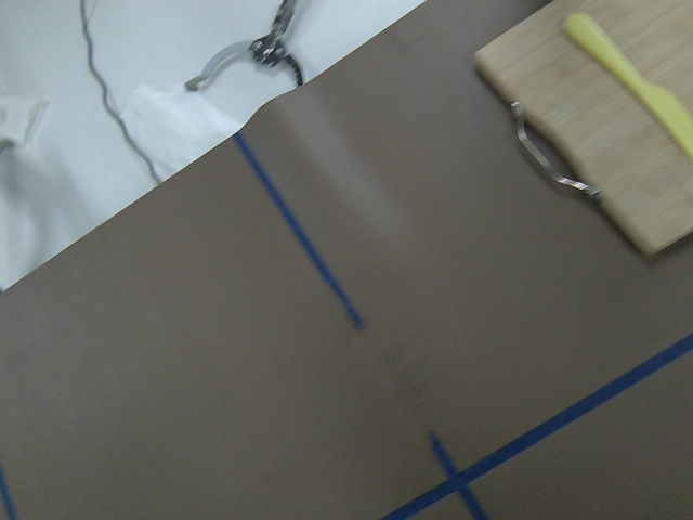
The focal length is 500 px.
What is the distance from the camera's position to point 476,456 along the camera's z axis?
404 mm

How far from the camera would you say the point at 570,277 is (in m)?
0.417

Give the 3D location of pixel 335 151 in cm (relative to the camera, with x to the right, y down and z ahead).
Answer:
(-1.2, -11.0, 49.5)

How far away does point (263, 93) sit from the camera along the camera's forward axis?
0.621 meters

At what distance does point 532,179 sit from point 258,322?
28.0 centimetres

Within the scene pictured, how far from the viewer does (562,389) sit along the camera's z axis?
0.400 m

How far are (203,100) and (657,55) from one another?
49.5 cm

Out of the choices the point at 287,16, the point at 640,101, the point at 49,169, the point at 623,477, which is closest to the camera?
the point at 623,477

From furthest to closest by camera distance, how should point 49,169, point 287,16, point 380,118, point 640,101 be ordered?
point 49,169
point 287,16
point 380,118
point 640,101

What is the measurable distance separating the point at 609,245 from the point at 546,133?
0.110m

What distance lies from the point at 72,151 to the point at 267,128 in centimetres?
32.7

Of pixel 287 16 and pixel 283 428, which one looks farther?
pixel 287 16

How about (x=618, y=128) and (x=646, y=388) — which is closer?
(x=646, y=388)

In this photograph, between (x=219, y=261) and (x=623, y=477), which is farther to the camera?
(x=219, y=261)

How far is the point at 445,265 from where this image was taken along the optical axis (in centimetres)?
44.4

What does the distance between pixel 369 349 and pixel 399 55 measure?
0.291 meters

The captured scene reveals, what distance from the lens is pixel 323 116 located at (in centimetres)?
50.7

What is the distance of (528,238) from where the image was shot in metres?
0.432

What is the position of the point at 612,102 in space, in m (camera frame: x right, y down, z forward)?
(0.223, -0.135, 0.422)

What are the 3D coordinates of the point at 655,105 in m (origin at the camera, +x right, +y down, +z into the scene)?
(0.253, -0.129, 0.411)

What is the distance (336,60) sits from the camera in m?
0.598

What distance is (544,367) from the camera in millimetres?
406

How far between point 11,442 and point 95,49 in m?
0.521
